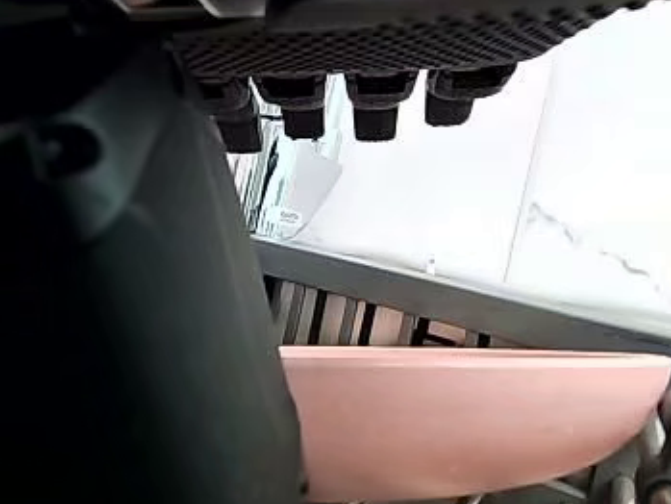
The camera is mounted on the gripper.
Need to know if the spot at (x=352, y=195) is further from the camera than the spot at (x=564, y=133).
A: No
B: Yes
B
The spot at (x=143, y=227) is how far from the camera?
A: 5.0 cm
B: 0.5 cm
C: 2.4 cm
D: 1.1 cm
A
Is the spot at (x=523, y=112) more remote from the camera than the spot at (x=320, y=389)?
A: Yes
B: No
A
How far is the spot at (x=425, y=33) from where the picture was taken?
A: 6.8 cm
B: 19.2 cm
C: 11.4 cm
A
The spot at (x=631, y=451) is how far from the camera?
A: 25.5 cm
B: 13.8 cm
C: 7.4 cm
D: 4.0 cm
B
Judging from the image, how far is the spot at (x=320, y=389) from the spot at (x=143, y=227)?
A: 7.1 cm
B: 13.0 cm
A
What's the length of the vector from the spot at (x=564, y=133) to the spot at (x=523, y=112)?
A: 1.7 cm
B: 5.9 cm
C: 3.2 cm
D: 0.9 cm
C
